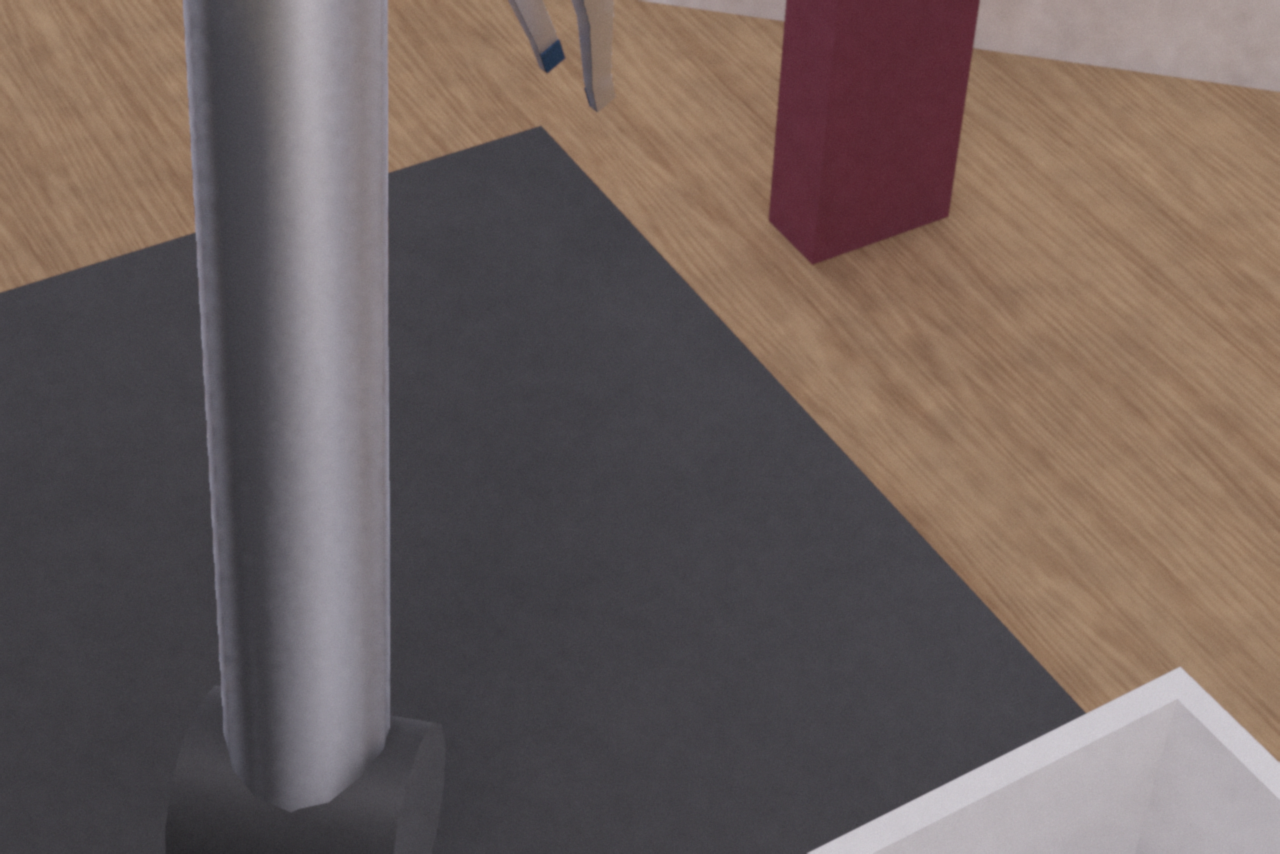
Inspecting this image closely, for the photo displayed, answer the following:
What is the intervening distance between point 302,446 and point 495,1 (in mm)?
2498

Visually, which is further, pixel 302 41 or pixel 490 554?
pixel 490 554

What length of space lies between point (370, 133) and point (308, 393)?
0.293 feet

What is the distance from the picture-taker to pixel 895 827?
0.825 m

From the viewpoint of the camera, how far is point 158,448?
1.279m

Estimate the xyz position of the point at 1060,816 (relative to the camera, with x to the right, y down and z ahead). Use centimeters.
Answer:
(15.8, 14.6, 88.0)

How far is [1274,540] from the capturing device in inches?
96.76

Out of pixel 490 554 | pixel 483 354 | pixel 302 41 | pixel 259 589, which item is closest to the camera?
pixel 302 41

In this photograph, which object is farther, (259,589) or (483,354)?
(483,354)

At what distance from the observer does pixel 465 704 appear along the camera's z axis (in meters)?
1.149

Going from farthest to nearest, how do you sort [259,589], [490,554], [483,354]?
[483,354], [490,554], [259,589]

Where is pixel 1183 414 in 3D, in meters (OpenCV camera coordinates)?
(0.604, -0.014, 2.601)

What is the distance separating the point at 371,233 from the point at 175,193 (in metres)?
2.181

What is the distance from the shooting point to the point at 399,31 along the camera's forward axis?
10.257 feet

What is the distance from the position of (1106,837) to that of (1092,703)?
1.400 meters

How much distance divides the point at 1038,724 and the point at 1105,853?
0.230 meters

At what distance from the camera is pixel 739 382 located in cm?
133.2

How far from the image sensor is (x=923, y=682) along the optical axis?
116.8 centimetres

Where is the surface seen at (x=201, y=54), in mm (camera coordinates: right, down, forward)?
(-130, -110, 694)

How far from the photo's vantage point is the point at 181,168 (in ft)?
9.473

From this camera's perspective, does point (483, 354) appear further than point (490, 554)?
Yes

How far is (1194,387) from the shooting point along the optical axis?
263.5cm

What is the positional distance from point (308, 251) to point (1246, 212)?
2330mm
